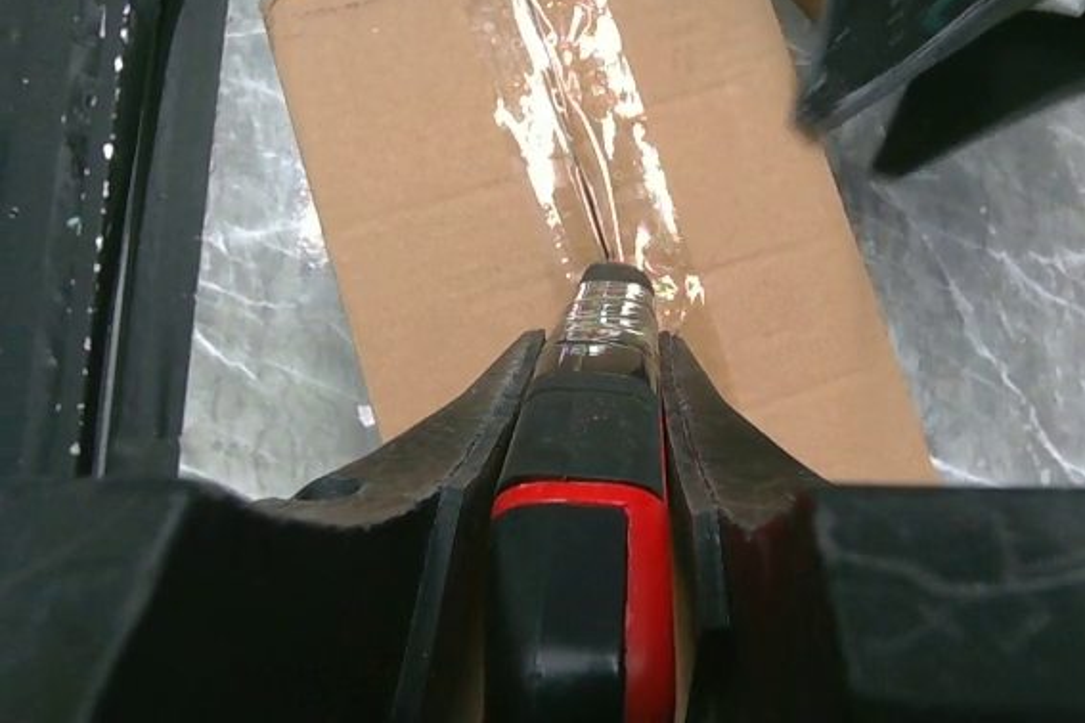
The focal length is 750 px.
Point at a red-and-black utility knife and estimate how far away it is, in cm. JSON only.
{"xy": [580, 647], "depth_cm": 6.8}
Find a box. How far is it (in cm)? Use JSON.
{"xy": [636, 25], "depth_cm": 24.2}
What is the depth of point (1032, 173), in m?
0.382
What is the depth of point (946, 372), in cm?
35.9
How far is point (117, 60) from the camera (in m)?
0.319
